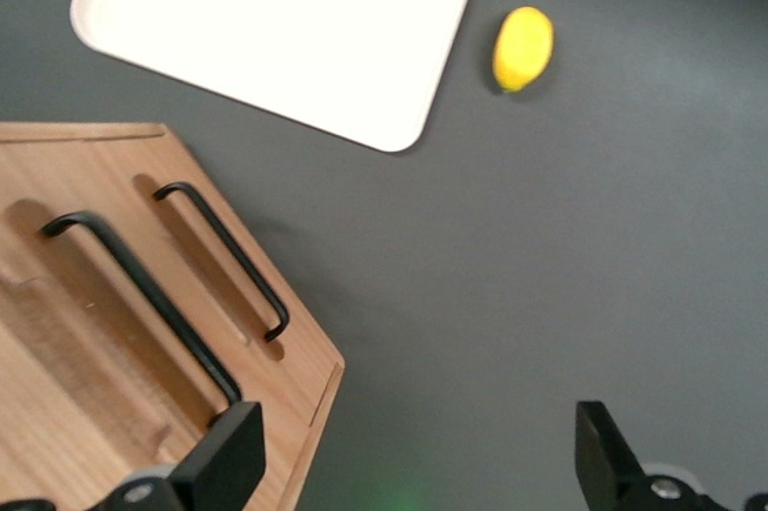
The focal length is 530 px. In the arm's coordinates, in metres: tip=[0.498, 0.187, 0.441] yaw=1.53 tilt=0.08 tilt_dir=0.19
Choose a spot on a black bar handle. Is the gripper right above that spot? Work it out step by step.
Black bar handle: at (179, 186)
Going straight down, the gripper lands at: (433, 194)
Error right in the image ≈ -0.221 m
Error up in the image ≈ 0.031 m
Image right, in the arm's axes = (cos(yaw), sin(yaw)) = (cos(1.53), sin(1.53)) = (0.041, 0.999)
Image up, in the arm's axes = (-sin(yaw), cos(yaw)) = (-0.999, 0.041)
Move = error right × image right + error up × image up = -0.221 × (0.041, 0.999) + 0.031 × (-0.999, 0.041) = (-0.040, -0.220) m
Goal = tip + move = (0.498, 0.187) + (-0.040, -0.220) = (0.458, -0.033) m
Length of the move = √((-0.040)² + (-0.220)²) = 0.224 m
Lined up (within 0.02 m)? 0.224 ≥ 0.02, so no
